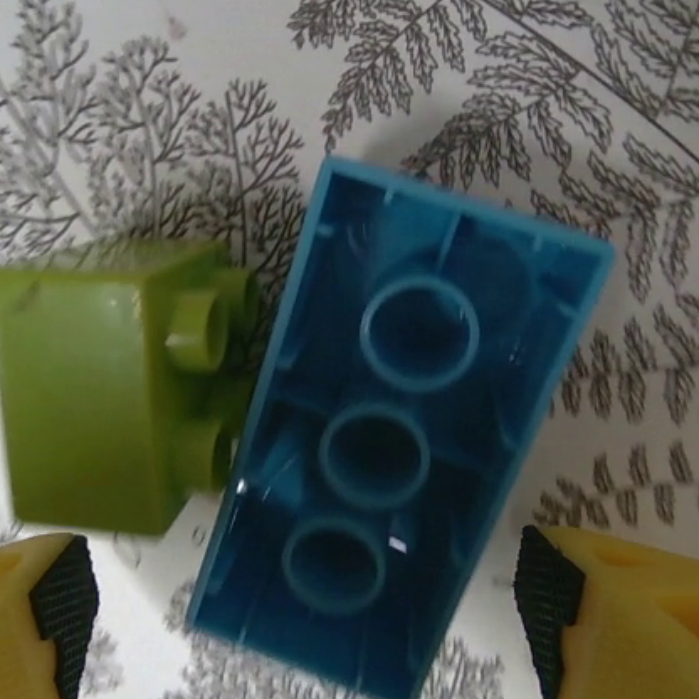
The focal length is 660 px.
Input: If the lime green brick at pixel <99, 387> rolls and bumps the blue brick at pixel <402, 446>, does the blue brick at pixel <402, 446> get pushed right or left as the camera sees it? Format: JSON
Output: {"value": "right"}
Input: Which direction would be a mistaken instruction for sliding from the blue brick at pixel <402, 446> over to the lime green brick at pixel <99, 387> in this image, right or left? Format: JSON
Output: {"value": "right"}
